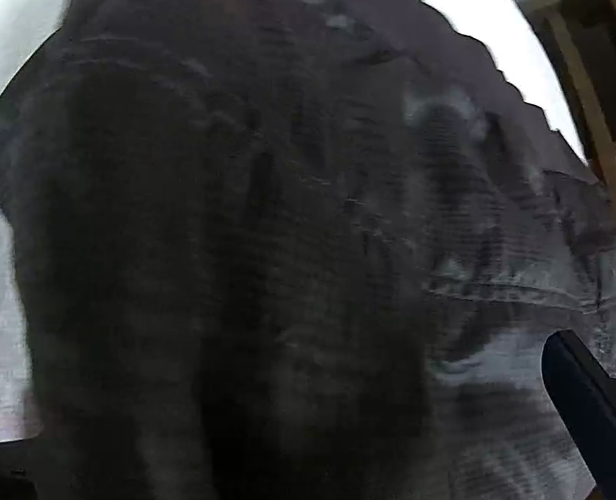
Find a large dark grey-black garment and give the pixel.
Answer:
[265, 188]

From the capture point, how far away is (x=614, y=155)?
770mm

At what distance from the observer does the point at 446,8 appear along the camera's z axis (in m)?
0.34

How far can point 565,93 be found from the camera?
895 millimetres

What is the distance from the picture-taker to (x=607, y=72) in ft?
2.65

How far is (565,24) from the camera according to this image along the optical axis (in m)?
0.88

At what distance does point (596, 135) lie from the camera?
80.4 centimetres
